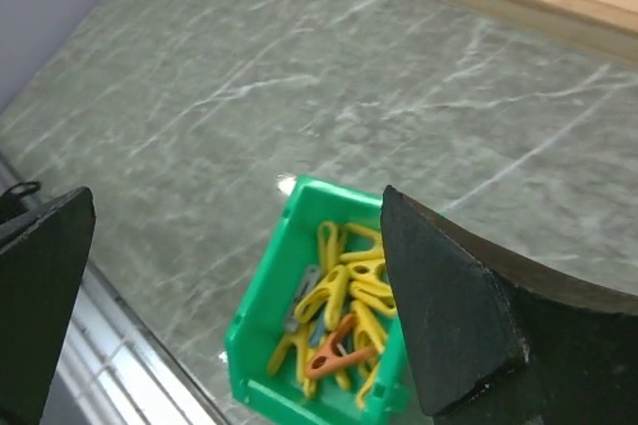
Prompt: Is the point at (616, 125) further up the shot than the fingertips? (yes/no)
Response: Yes

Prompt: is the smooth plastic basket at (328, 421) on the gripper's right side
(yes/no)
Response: Yes

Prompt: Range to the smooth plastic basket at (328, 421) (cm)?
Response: 34.5 cm

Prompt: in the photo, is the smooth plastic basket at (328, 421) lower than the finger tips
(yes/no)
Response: Yes

